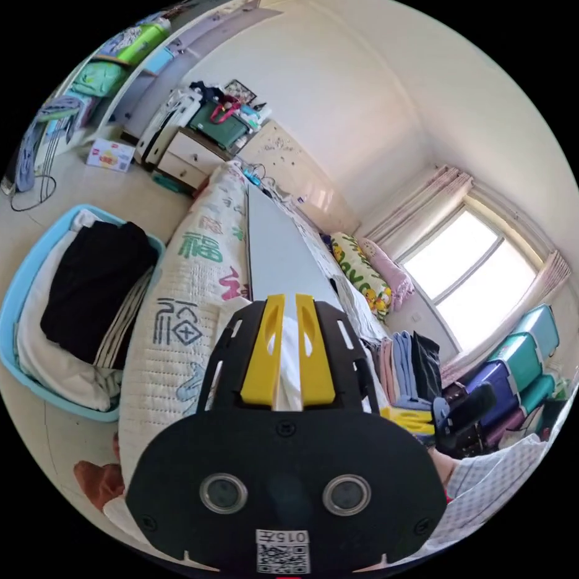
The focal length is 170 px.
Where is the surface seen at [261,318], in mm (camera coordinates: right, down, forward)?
(-16, 17, 99)

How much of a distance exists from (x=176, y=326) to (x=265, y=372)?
174mm

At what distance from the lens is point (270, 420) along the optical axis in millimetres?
47

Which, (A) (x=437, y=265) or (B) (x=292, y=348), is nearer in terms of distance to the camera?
(B) (x=292, y=348)

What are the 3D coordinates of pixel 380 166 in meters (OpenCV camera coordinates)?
(1.246, -1.700, 1.845)

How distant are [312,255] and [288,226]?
233 mm

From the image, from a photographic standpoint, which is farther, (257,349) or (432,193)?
(432,193)

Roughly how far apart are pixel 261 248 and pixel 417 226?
2.220 m

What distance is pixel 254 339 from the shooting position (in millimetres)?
85

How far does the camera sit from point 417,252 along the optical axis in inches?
76.41

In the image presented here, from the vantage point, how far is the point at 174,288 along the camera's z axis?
0.222m

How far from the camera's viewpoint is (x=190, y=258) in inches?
11.05

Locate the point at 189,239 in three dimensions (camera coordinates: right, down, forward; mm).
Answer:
(-209, -104, 320)

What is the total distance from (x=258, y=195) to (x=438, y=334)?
2043mm

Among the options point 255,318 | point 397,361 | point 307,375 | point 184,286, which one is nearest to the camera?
point 307,375

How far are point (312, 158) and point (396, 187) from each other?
143.9cm

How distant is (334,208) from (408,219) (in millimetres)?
1028

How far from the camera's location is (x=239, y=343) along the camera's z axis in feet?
0.268

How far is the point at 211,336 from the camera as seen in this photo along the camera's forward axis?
208 millimetres

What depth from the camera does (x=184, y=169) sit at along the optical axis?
1.069 meters

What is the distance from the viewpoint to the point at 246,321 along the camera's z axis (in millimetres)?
95

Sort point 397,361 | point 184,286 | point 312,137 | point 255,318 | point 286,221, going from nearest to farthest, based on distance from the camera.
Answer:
point 255,318 → point 184,286 → point 397,361 → point 286,221 → point 312,137

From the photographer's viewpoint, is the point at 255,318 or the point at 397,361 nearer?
the point at 255,318
